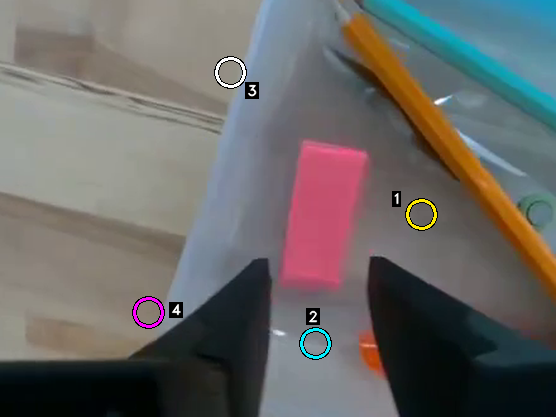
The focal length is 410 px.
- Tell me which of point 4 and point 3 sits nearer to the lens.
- point 3
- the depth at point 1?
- 135 mm
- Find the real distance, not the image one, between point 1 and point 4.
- 102 mm
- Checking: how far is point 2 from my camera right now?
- 149 mm
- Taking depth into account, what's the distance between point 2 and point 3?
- 98 mm
